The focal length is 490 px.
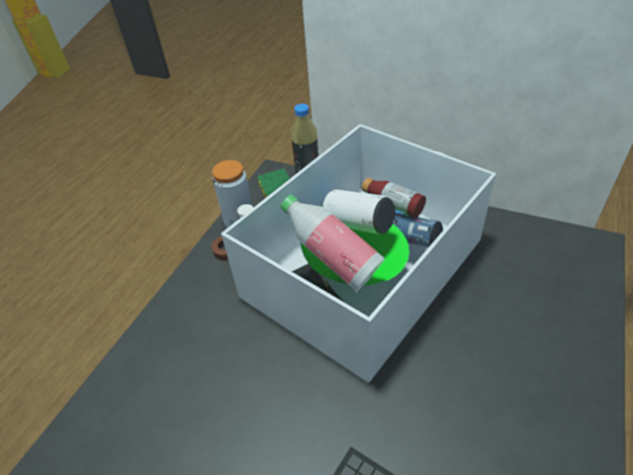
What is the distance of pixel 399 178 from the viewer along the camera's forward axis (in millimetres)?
1050

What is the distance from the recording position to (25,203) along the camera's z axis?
101.13 inches

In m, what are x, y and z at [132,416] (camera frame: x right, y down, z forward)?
(-0.294, 0.285, 0.788)

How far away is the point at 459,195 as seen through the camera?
0.971 meters

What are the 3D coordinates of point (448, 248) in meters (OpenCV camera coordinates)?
(0.227, 0.020, 0.849)

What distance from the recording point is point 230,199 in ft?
3.314

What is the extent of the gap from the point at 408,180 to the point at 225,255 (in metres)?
0.412

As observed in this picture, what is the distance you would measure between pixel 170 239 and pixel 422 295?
5.566 feet

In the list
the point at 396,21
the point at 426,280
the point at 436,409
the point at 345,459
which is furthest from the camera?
the point at 396,21

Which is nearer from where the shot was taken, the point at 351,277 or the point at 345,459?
the point at 345,459

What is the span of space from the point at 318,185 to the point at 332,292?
22.2cm

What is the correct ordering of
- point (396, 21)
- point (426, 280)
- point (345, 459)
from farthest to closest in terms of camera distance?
point (396, 21), point (426, 280), point (345, 459)

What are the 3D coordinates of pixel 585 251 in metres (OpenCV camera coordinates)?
(0.528, 0.028, 0.970)

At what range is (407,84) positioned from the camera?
1308 mm

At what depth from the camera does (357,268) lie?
0.762 meters

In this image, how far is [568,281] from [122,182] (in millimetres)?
2320

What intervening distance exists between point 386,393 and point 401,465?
11.2 centimetres

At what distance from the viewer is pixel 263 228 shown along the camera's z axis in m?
0.909

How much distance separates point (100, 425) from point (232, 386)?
0.213 meters

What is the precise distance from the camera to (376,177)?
3.589 feet

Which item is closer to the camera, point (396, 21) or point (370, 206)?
point (370, 206)

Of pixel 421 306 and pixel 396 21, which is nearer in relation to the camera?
pixel 421 306

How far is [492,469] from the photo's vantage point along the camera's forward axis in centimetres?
69.5
